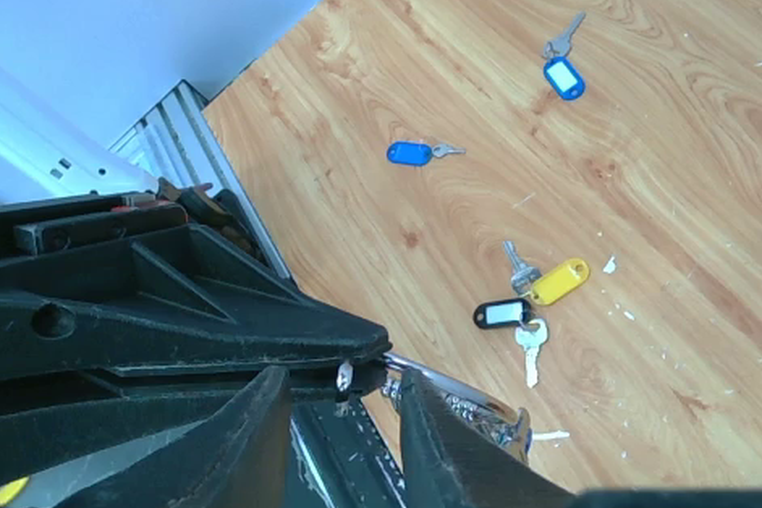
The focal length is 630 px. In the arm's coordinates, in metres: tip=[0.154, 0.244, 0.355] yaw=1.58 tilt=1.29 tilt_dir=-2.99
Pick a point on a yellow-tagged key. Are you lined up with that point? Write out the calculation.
Yellow-tagged key: at (571, 274)
Spot straight below the gripper: (368, 397)
Offset right in the image ≈ 0.017 m
Offset up in the image ≈ 0.168 m
Image right, in the arm's axes = (cos(yaw), sin(yaw)) = (cos(1.58), sin(1.58)) = (-0.009, 1.000)
Image up, in the arm's axes = (-sin(yaw), cos(yaw)) = (-1.000, -0.009)
Move = offset right × image right + offset up × image up = 0.017 × (-0.009, 1.000) + 0.168 × (-1.000, -0.009) = (-0.168, 0.015) m
Target = tip + move = (0.154, 0.244) + (-0.168, 0.015) = (-0.014, 0.259) m
Length of the move = √((-0.168)² + 0.015²) = 0.169 m
Lined up (within 0.02 m)? 0.169 ≥ 0.02, so no
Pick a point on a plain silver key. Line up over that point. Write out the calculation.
Plain silver key: at (528, 338)
Spot straight below the gripper: (368, 397)
Offset right in the image ≈ -0.023 m, ignoring height (the point only appears right of the landing spot because of the viewpoint)
Offset up in the image ≈ 0.123 m
Image right, in the arm's axes = (cos(yaw), sin(yaw)) = (cos(1.58), sin(1.58)) = (-0.009, 1.000)
Image up, in the arm's axes = (-sin(yaw), cos(yaw)) = (-1.000, -0.009)
Move = offset right × image right + offset up × image up = -0.023 × (-0.009, 1.000) + 0.123 × (-1.000, -0.009) = (-0.123, -0.024) m
Target = tip + move = (0.154, 0.244) + (-0.123, -0.024) = (0.031, 0.220) m
Length of the move = √((-0.123)² + (-0.024)²) = 0.125 m
Already lined up (within 0.02 m)? 0.125 ≥ 0.02, so no
